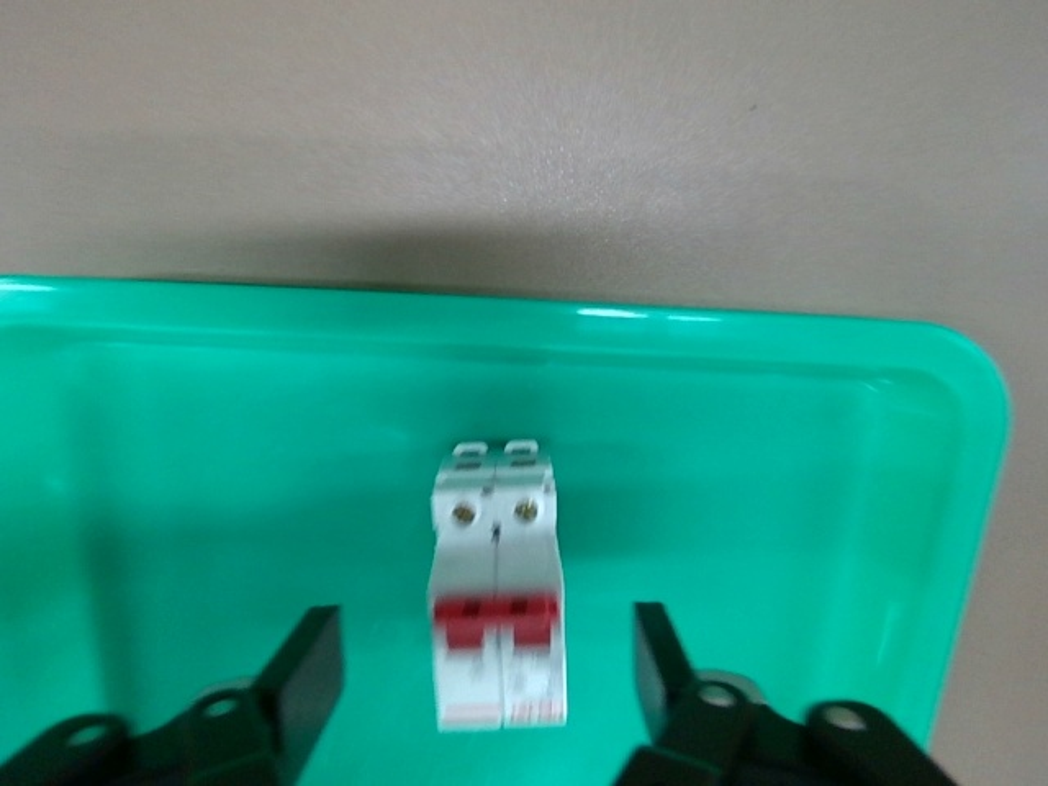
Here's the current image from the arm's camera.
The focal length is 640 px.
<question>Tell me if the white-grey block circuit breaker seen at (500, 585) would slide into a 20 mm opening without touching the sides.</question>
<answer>No</answer>
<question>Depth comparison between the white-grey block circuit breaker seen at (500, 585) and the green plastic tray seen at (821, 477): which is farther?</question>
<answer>The green plastic tray</answer>
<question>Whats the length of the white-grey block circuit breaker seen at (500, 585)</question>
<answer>Approx. 3.3 in</answer>
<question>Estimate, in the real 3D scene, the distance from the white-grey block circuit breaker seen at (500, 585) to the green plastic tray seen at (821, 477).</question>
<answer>Approx. 5.2 in</answer>
